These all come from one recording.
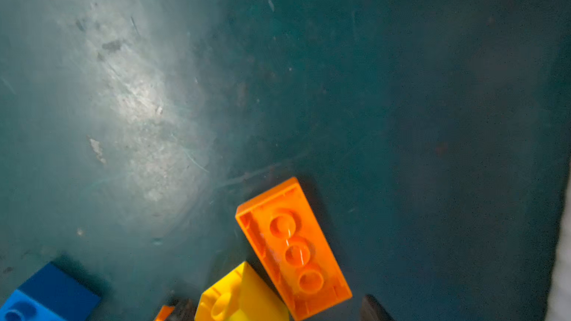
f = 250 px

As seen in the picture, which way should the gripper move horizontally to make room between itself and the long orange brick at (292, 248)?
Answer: Left.
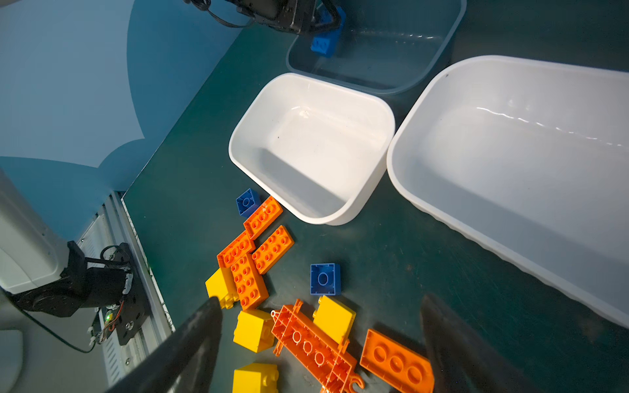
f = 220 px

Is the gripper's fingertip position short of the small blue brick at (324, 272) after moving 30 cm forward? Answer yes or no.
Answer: No.
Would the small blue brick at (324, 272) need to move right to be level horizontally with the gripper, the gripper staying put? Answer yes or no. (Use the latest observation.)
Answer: No.
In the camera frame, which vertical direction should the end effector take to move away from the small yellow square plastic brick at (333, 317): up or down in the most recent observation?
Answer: Up.
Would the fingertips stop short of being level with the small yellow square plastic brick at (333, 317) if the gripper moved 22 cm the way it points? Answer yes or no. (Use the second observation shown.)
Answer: No.
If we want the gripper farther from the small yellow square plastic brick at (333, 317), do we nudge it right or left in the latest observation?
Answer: Left.
